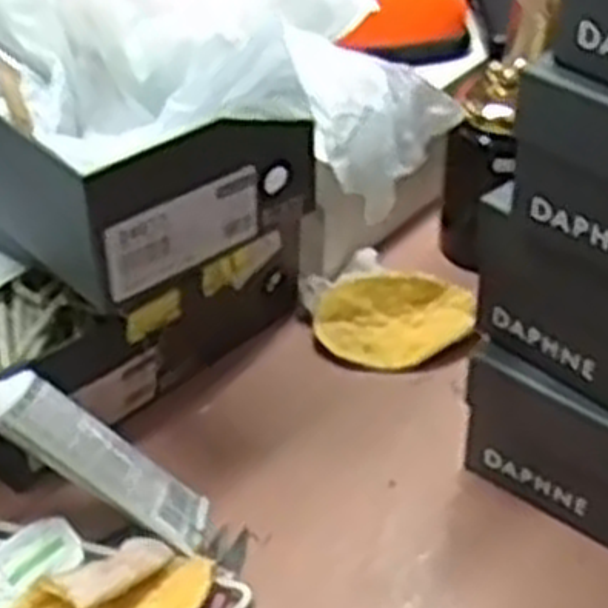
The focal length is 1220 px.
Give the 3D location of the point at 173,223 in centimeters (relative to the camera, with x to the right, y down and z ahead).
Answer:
(-7.1, -4.4, 67.4)

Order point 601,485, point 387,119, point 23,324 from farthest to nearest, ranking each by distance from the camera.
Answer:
point 23,324, point 601,485, point 387,119

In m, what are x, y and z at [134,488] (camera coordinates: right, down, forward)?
(-0.095, 0.104, 0.698)

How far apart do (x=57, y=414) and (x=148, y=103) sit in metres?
0.183

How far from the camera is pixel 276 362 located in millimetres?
851

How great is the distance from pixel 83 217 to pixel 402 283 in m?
0.297

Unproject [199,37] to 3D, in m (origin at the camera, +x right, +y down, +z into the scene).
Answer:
(-0.058, -0.149, 0.693)

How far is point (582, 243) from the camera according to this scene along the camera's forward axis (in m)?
0.619

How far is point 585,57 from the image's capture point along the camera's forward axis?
1.888ft

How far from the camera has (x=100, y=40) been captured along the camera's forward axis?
730mm

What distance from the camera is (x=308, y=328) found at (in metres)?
0.869

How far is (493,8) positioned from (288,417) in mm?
402

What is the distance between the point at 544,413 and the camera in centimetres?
70.4

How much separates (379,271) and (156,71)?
25.2 centimetres

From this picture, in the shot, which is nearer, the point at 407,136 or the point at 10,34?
the point at 407,136

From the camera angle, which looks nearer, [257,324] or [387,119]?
[387,119]

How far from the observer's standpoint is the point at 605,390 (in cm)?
67.3

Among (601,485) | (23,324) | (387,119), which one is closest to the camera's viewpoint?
(387,119)

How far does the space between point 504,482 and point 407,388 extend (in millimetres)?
102

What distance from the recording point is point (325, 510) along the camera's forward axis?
76.0 cm

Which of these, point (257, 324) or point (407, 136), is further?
point (257, 324)

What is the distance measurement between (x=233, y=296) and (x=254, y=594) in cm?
22.0

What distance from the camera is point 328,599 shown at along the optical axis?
70.4cm
